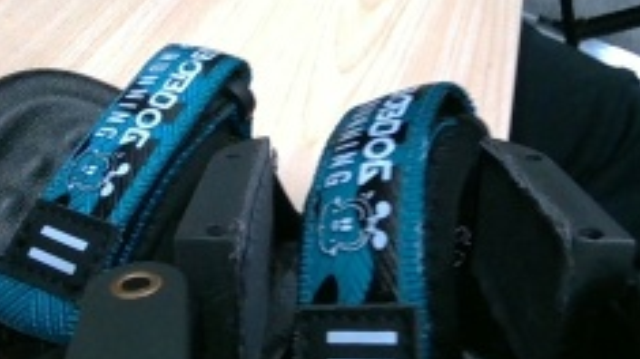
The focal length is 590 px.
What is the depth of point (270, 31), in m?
0.234
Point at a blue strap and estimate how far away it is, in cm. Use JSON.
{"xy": [186, 99], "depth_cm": 11.8}
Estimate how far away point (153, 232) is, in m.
0.099
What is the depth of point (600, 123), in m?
0.332
